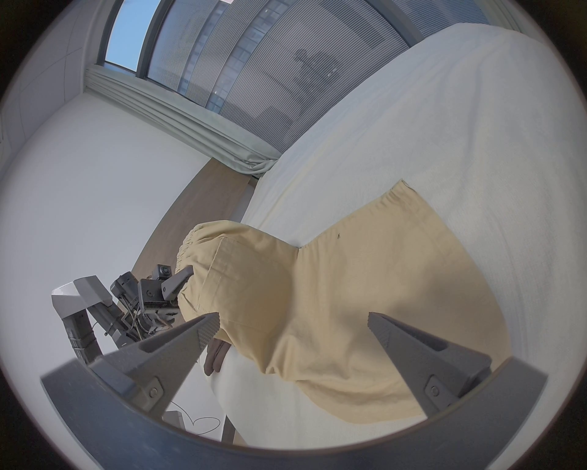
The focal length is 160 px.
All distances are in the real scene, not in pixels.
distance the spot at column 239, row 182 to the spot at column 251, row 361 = 1262 mm.
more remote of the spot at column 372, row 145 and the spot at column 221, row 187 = The spot at column 221, row 187.
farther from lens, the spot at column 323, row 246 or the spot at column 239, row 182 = The spot at column 239, row 182.
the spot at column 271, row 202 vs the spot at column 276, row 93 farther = The spot at column 276, row 93.
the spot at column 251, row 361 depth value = 290 mm.
